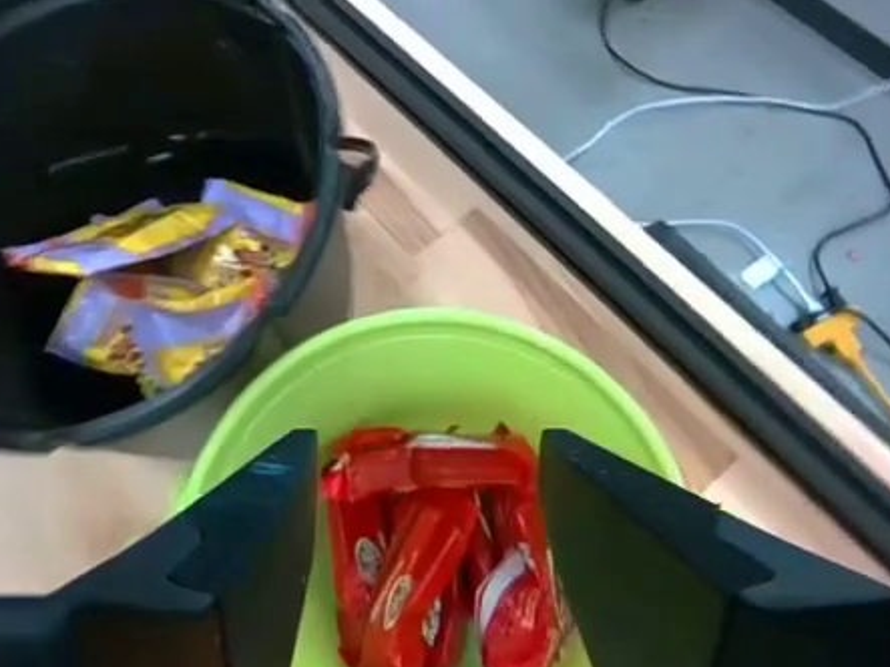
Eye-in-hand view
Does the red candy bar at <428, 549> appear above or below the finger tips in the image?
below
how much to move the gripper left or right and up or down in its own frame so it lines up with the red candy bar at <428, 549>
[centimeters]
right: 0.6 cm, then down: 9.9 cm
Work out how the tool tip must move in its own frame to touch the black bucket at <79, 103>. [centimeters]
left: 14.2 cm, then up: 5.8 cm, then forward: 20.3 cm
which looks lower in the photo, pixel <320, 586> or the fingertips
pixel <320, 586>
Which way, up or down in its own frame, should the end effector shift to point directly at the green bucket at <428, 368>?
down
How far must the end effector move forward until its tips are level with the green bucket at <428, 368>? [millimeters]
117 mm
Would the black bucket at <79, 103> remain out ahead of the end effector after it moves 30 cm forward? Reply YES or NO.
NO
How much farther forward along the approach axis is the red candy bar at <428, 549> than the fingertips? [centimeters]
10.9 cm
